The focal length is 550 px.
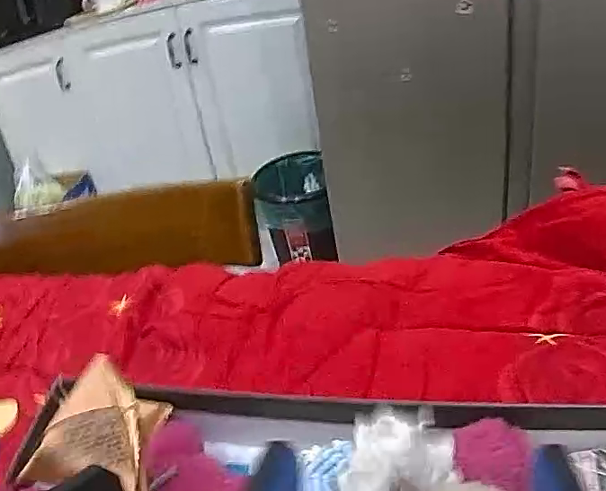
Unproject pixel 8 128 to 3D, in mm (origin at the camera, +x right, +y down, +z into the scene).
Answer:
(-1118, -454, 1838)

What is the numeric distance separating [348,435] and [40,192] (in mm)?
1898

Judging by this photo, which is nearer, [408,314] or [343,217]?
[408,314]

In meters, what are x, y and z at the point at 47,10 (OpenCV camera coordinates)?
(-0.863, -0.772, 1.558)

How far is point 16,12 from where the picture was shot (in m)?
1.554

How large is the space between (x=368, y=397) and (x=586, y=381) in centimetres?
11.1

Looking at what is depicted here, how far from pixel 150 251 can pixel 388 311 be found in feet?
0.852

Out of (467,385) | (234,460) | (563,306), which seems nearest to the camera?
(234,460)

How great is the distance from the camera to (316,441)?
22.4 centimetres

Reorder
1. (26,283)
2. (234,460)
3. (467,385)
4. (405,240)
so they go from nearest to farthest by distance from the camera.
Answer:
(234,460) < (467,385) < (26,283) < (405,240)

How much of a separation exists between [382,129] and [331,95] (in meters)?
0.126

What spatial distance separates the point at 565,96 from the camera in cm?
94.7

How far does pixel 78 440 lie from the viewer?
18.3 centimetres

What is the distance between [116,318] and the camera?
348 mm

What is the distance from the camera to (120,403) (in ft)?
0.625

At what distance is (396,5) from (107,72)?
1.043m

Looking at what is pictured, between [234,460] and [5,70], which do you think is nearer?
[234,460]

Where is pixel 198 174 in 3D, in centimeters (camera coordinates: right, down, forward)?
(-34.9, -23.5, 179.9)

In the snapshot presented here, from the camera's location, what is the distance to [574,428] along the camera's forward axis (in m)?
0.196

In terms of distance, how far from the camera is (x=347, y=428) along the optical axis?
0.728ft

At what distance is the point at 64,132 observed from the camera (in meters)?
1.798

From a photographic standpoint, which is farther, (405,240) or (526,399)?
(405,240)

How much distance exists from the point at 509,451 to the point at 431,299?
139mm
